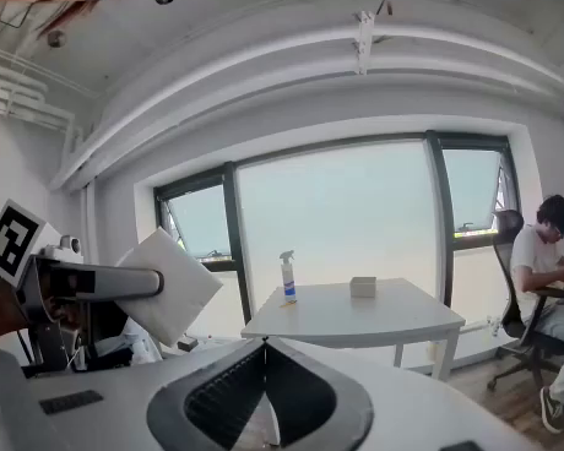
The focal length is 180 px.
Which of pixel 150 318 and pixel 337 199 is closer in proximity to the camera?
pixel 150 318

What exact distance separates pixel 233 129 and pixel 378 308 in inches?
53.31

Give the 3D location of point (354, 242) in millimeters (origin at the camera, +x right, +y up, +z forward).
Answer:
(546, -115, 1344)

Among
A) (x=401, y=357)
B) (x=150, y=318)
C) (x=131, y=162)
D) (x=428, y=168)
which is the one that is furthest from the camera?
(x=131, y=162)

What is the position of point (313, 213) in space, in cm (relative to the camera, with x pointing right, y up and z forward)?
(23.9, 9.1, 142.4)

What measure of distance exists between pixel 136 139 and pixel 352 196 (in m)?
1.65

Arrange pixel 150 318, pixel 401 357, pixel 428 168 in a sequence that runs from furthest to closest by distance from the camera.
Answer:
pixel 428 168 > pixel 401 357 > pixel 150 318

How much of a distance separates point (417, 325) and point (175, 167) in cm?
173.6

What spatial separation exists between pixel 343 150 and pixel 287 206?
625 mm

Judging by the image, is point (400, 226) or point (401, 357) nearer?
point (401, 357)

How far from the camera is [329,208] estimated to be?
1.40 m

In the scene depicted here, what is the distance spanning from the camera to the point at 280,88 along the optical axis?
104.5 cm

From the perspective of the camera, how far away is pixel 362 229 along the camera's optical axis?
4.392ft

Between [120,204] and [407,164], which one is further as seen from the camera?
[120,204]

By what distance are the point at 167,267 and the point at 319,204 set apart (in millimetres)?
1333

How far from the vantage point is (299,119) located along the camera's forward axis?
1128 mm

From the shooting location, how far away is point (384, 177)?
1.32m

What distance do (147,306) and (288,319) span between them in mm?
603

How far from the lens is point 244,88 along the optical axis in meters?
0.95

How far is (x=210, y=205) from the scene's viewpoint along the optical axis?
1613 mm

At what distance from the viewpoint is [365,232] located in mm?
1331

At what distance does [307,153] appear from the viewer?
1447 millimetres

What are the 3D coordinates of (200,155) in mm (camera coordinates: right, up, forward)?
(-588, 533, 1274)
